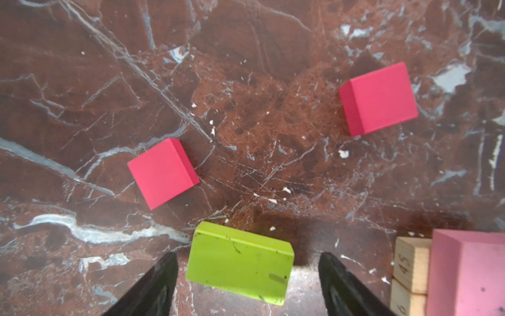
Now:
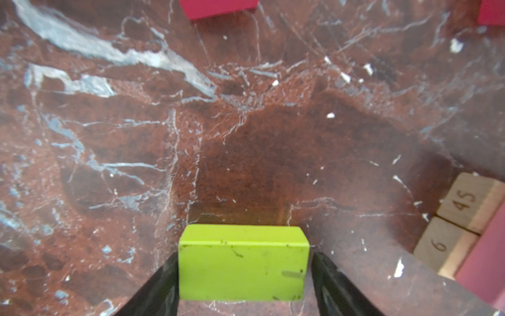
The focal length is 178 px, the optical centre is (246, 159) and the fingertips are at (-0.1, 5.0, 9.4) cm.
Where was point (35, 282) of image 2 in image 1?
out of view
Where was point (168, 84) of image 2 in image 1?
[160, 244]
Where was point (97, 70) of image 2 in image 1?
[117, 249]
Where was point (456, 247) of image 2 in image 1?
[411, 311]
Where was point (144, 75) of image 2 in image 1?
[144, 243]
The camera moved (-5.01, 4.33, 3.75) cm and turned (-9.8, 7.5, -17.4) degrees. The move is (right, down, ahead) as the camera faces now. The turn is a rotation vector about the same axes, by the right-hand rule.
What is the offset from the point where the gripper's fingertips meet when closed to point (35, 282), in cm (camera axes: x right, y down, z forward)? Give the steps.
Same point in image 1: out of view, so can't triangulate
Estimated depth: about 9.6 cm
Right of the camera: about -11.4 cm
Down from the camera: about 6.3 cm
From the fingertips = (right, down, depth) - fingertips = (-11.4, 6.3, 9.6) - (-0.1, 5.0, 9.4) = (-11.3, 1.3, 0.2) cm
Between the fingers? no
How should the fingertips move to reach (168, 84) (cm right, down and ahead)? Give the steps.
Same point in image 1: (160, 244)
Lens distortion: small, but non-square pixels can throw off triangulation
Estimated depth: about 8.1 cm
Right of the camera: about -3.5 cm
Down from the camera: about -3.2 cm
From the fingertips = (right, down, depth) - fingertips = (-3.5, -3.2, 8.1) - (-0.1, 5.0, 9.4) = (-3.4, -8.2, -1.3) cm
Between the fingers? no
